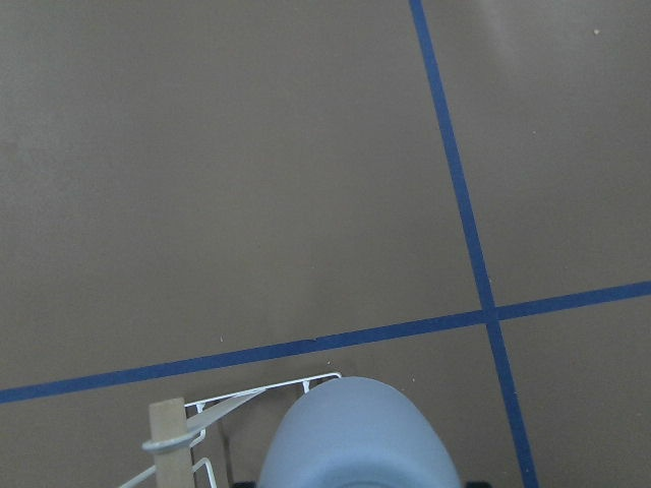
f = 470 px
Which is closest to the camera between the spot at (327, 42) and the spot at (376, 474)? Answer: Closer: the spot at (376, 474)
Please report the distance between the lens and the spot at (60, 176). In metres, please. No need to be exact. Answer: It's about 0.40 m away.
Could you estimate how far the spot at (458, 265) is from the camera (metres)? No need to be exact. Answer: 0.36 m, roughly.
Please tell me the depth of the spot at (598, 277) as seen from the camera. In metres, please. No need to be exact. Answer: I'd estimate 0.35 m.
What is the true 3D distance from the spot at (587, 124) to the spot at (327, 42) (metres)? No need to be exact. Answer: roughly 0.22 m
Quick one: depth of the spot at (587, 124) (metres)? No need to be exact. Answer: Roughly 0.38 m from the viewpoint.
